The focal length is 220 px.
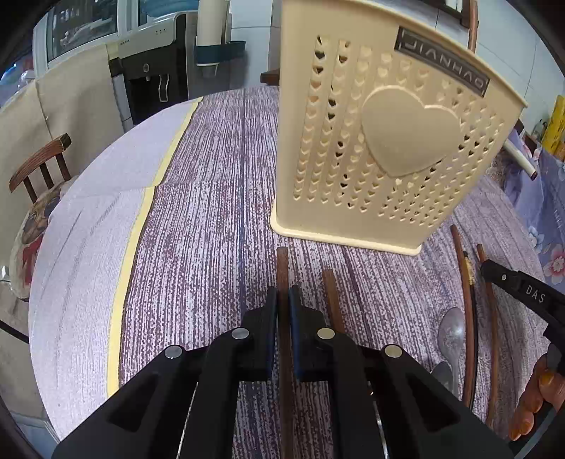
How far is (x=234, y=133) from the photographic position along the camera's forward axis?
0.824 ft

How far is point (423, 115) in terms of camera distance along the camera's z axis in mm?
73

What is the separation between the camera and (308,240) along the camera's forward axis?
0.162m

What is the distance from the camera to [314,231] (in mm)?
159

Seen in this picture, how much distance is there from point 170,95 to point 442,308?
0.808 metres

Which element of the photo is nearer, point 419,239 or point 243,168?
point 419,239

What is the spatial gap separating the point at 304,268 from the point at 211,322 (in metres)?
0.071

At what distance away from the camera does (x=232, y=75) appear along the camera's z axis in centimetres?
65.4

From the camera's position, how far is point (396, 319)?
127 mm

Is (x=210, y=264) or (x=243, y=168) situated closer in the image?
(x=210, y=264)

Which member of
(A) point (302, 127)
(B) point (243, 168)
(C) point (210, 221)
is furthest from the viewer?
(B) point (243, 168)

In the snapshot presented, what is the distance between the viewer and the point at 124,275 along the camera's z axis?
128 mm

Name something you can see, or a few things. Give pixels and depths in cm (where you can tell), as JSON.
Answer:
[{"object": "metal spoon", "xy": [451, 332], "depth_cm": 10.9}, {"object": "cream perforated utensil holder", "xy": [385, 142], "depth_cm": 9.1}, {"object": "wooden chair", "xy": [42, 166]}, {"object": "brown chopstick", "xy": [282, 267], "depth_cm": 14.4}]

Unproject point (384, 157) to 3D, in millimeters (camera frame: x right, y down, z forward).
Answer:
(52, -41, 98)

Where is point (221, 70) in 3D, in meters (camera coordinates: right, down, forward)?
(-0.206, -0.558, 0.544)

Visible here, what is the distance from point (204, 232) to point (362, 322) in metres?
0.130

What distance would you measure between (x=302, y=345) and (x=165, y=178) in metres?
0.203

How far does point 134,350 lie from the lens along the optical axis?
0.098 metres
